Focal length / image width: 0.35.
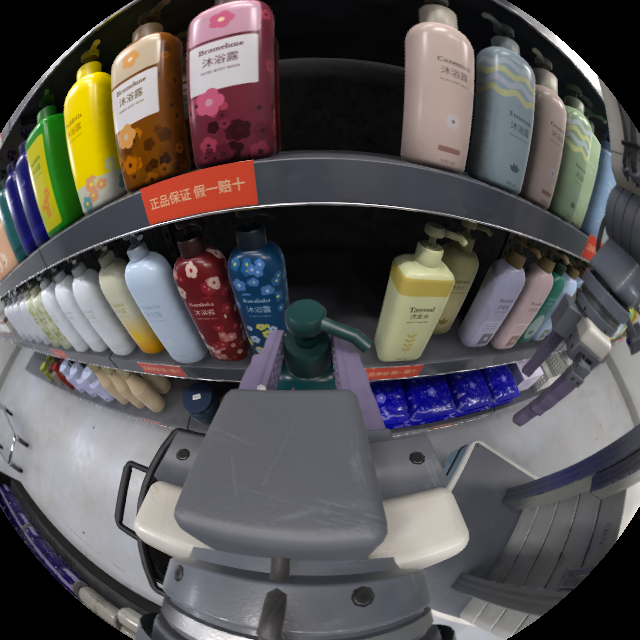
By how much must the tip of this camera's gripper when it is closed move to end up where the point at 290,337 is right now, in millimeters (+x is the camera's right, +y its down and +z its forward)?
(-11, -3, -18)

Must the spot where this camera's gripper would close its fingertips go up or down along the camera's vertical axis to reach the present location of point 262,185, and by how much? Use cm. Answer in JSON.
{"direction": "up", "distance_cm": 12.8}

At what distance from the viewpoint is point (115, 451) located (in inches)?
23.59

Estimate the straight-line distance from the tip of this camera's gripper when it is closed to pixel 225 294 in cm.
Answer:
15.9

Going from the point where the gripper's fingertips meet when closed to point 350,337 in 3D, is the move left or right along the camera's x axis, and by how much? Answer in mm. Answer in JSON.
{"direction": "right", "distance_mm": 26}

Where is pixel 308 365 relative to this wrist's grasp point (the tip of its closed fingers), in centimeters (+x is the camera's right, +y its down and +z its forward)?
(0.2, 1.4, -2.8)

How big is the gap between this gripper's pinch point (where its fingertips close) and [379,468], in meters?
0.124

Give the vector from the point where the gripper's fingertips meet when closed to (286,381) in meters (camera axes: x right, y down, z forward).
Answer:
(-0.015, 0.029, -0.014)

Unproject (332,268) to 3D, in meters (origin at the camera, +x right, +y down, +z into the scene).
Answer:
(0.032, -0.133, 0.566)

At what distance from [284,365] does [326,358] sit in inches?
1.38

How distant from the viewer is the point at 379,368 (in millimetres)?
354

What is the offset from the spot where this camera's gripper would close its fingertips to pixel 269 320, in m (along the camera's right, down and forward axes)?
(-0.058, -0.014, 0.123)

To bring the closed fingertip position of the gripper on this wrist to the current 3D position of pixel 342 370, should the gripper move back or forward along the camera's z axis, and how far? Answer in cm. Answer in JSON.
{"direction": "back", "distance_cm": 5.5}

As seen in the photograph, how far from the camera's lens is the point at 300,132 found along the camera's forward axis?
411 millimetres

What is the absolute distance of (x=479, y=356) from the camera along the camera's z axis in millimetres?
357

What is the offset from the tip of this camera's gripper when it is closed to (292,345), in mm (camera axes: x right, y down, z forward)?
(-9, 2, -23)

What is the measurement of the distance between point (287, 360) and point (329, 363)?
0.030 m

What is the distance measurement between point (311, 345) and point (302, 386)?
3.3 cm

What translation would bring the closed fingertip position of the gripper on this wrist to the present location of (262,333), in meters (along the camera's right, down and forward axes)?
(-0.072, 0.004, 0.141)

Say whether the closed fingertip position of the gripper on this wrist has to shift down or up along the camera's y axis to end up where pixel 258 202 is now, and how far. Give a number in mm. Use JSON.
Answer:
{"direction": "up", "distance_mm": 117}
